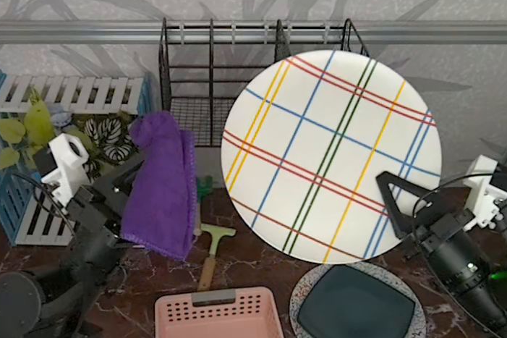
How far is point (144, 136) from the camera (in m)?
0.511
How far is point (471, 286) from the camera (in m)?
0.564
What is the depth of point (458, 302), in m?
0.571
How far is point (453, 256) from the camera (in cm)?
57.2
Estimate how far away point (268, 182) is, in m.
0.614
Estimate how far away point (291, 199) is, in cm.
61.6
